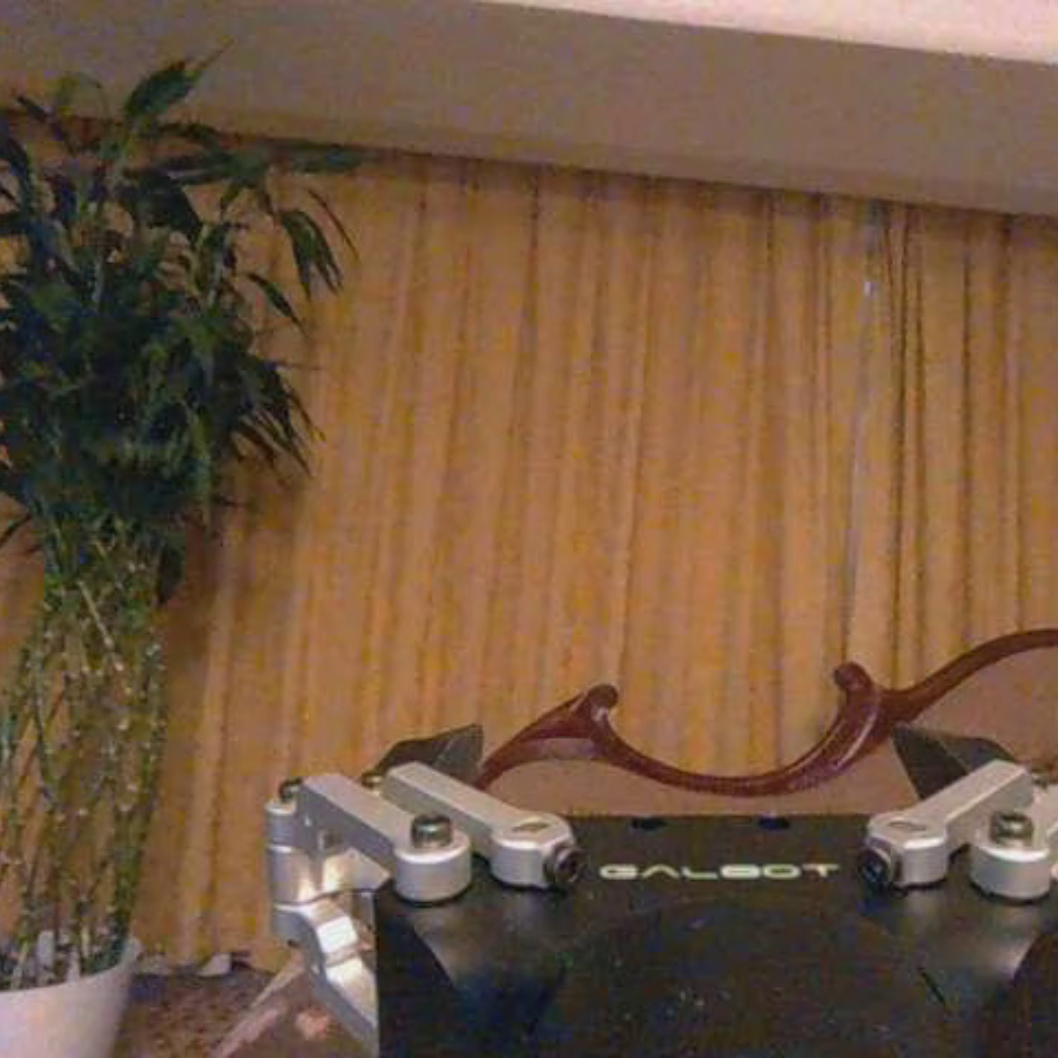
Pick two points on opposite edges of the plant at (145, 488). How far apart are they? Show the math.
True size ≈ 148.1 cm
Edge pixels: (145, 78), (145, 840)
Apparent size = 840 − 78 = 762 px
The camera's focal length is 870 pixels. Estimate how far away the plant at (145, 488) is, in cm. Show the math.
Depth = focal length × true size ÷ apparent size = 870 × 148.1 ÷ 762 = 169.1 cm
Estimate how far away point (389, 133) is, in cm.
233.2
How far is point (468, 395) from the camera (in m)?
2.439
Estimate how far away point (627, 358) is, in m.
2.489
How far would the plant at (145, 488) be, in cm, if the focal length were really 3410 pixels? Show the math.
Depth = focal length × true size ÷ apparent size = 3410 × 148.1 ÷ 762 = 662.8 cm
